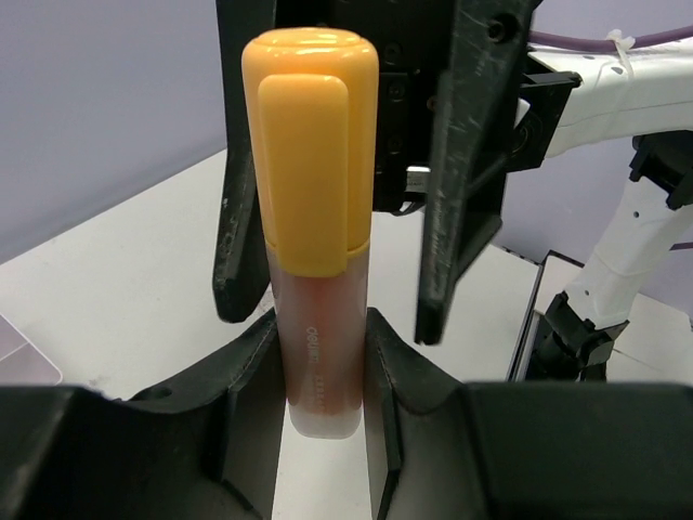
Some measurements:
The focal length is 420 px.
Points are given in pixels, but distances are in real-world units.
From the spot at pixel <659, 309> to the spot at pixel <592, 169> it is 30 cm.
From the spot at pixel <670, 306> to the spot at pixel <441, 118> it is 93 cm.
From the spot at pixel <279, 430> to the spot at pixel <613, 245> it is 46 cm.
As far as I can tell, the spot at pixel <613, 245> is 46 cm from the camera.
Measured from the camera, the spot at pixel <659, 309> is 78 cm away.
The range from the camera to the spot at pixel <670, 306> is 80 cm.
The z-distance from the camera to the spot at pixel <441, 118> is 10 cm.
